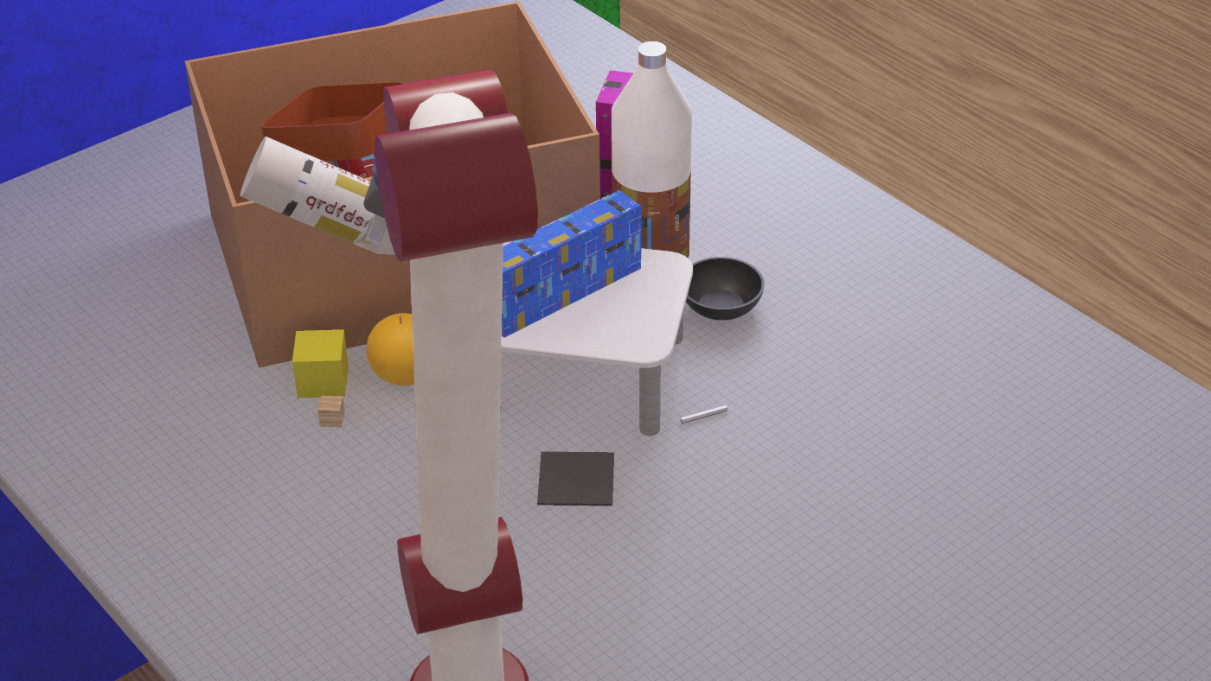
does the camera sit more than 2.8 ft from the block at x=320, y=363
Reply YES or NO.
YES.
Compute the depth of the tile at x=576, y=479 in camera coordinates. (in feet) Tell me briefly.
Along the camera's viewing axis, the tile at x=576, y=479 is 6.7 ft out.
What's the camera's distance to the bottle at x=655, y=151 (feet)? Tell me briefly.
From the lens, the bottle at x=655, y=151 is about 7.0 ft away.
